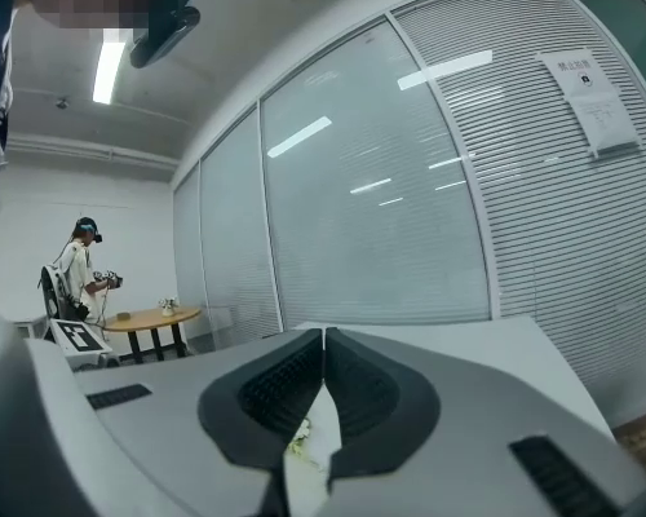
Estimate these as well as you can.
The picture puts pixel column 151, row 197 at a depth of 7.7 feet.
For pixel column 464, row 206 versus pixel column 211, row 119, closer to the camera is pixel column 464, row 206.
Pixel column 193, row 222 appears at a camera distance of 6.6 feet.
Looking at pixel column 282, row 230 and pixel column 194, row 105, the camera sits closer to pixel column 282, row 230.
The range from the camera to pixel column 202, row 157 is 6.0 feet.
